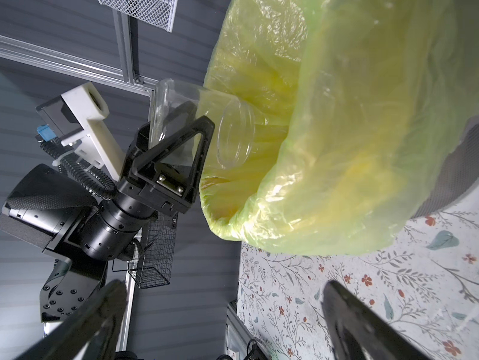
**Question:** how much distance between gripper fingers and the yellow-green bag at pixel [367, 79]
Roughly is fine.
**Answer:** 11 centimeters

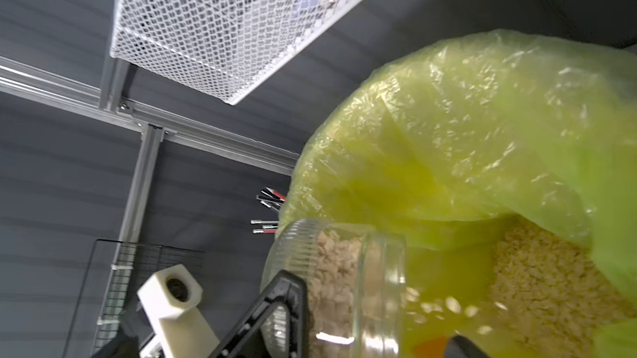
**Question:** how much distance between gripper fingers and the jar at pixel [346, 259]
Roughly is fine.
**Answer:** 7 centimeters

